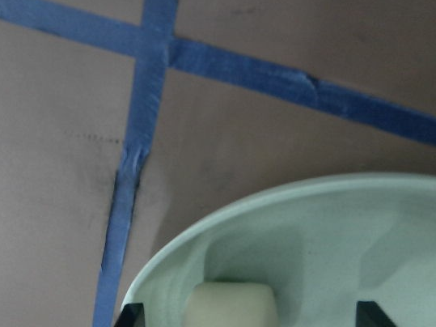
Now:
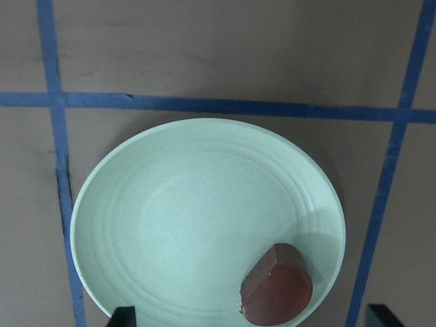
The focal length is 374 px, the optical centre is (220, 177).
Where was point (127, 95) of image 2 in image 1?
[307, 78]
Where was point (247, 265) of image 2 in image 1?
out of view
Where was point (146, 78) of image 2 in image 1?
[365, 54]
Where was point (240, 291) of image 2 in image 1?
out of view
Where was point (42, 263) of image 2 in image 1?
[57, 291]
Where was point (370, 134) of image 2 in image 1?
out of view
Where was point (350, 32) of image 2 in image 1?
out of view
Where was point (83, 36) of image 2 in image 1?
out of view
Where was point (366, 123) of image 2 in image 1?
out of view
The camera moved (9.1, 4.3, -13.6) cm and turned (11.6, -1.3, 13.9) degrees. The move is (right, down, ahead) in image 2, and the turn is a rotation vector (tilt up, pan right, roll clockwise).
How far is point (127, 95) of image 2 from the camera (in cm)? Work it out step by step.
In image 1: (307, 78)
Lens distortion: small
Without the rotation = (307, 78) rotated by (-11.6, 1.3, -13.9) degrees = (296, 137)
Parallax in x = 296 - 127 = 169 px
Pixels from centre = 296 - 220 = 76 px
Depth = (focal length × move right - pixels from centre × move ahead) / parallax = (374 × 9.1 - 76 × (-13.6)) / 169 = (3403.4 - (-1033.6)) / 169 = 4437 / 169 = 26.3 cm
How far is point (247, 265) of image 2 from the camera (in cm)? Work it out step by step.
In image 1: out of view, so can't triangulate
Depth ≈ 31.1 cm
